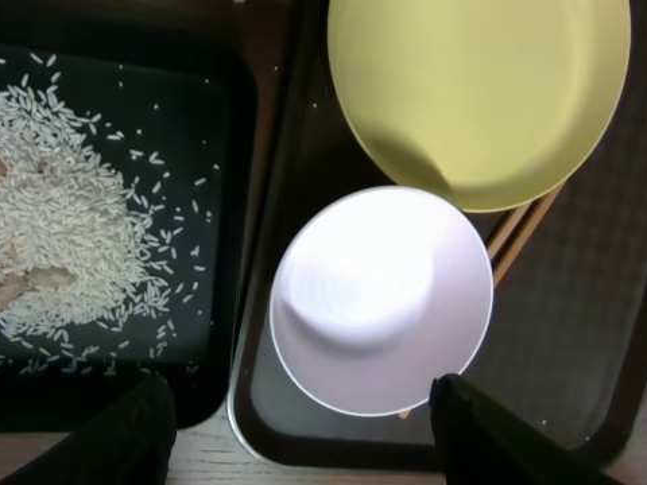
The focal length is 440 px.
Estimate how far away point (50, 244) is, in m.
0.219
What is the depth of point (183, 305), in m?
0.244
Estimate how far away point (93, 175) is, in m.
0.221
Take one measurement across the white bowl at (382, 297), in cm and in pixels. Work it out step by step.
Real size ≈ 12.0 cm
Edge pixels: (288, 375), (471, 226)
Size in pixels = √((471 - 288)² + (375 - 226)²) = 236 px
